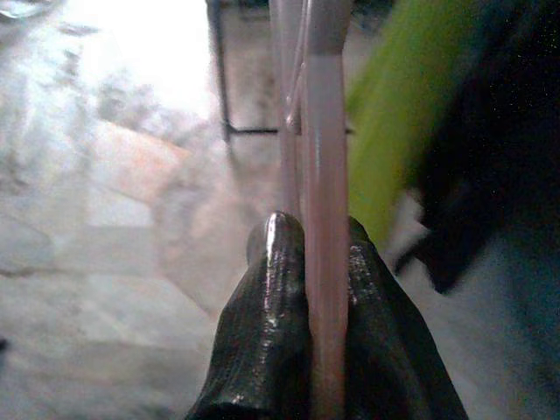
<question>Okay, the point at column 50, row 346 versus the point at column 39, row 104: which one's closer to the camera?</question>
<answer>the point at column 50, row 346</answer>
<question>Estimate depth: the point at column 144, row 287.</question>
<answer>0.752 meters</answer>
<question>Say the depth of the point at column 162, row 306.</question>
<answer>0.729 meters</answer>
